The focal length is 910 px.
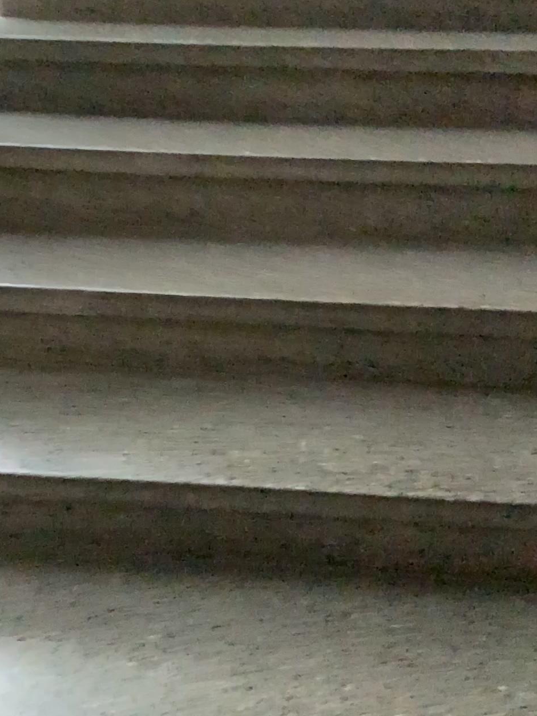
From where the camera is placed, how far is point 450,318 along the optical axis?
1.45 m

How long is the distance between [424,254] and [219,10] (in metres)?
0.94

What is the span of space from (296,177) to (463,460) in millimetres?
646

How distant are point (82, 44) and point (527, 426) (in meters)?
1.35

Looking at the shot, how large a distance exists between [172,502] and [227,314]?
35 cm

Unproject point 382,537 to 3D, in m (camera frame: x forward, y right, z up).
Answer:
(1.31, 0.16, -0.25)

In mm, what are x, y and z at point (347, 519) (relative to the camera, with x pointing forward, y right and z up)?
(1287, 111, -227)

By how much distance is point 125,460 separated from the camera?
4.28 feet

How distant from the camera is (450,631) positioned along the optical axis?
123cm

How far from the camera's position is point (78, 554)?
136cm

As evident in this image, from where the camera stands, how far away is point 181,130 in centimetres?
176

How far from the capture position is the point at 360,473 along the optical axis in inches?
50.8

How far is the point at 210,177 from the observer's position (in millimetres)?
1701

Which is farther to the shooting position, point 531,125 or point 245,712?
point 531,125

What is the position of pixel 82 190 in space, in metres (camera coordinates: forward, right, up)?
(1.73, -0.36, 0.32)

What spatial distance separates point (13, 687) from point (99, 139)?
3.43ft

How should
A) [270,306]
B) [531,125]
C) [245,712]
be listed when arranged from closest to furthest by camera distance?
[245,712] < [270,306] < [531,125]

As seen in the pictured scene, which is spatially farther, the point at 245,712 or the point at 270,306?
the point at 270,306

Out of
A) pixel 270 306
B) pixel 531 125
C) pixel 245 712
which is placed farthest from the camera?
pixel 531 125

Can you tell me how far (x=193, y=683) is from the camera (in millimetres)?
1135

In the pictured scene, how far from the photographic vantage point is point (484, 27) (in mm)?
2060

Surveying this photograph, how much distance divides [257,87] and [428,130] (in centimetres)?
40
